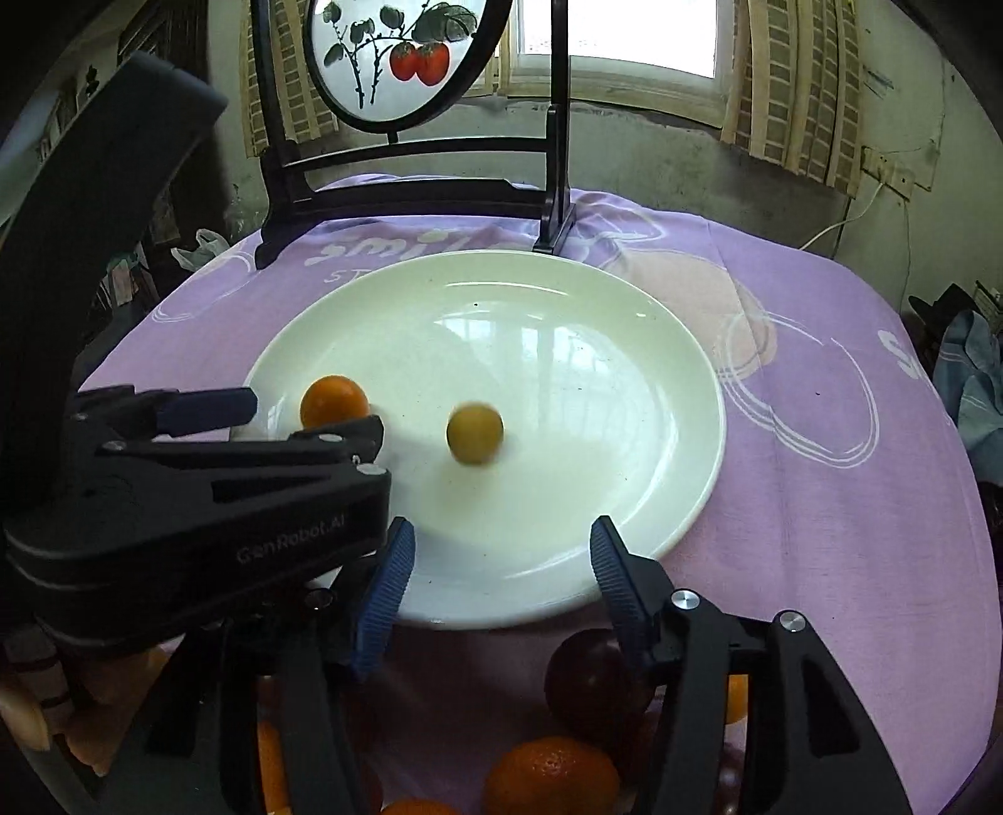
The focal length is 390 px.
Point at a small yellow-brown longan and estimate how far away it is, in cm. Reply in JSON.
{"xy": [475, 431], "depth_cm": 17.0}
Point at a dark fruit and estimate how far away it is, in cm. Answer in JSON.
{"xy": [593, 694], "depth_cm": 9.6}
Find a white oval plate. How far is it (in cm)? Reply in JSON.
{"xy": [603, 392], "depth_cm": 20.9}
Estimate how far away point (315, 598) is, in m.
0.073
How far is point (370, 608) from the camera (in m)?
0.074
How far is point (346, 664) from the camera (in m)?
0.058
